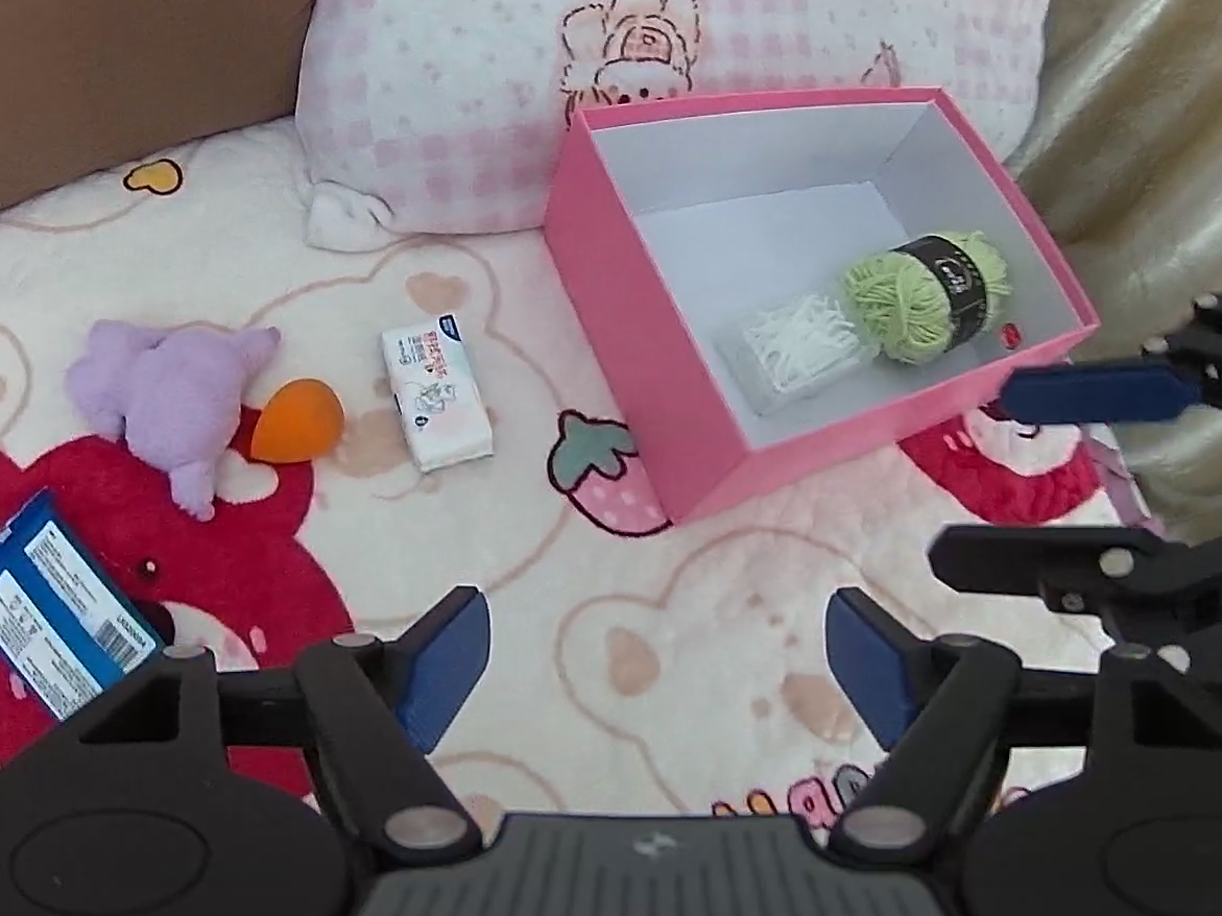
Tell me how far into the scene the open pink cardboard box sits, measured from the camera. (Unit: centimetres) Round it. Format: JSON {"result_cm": 42}
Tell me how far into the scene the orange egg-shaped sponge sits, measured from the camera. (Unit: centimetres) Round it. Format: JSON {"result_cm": 36}
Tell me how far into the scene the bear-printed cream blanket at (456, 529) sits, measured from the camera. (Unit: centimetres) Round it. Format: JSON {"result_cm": 39}
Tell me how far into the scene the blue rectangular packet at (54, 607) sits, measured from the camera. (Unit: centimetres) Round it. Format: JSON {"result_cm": 29}
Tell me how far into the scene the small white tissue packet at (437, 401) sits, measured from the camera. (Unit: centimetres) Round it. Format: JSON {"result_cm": 40}
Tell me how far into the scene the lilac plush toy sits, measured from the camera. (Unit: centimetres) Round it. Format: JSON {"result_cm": 34}
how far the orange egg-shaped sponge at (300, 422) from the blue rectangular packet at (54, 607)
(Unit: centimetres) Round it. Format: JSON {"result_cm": 16}
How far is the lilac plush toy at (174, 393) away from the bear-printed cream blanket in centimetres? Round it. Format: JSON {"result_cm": 16}
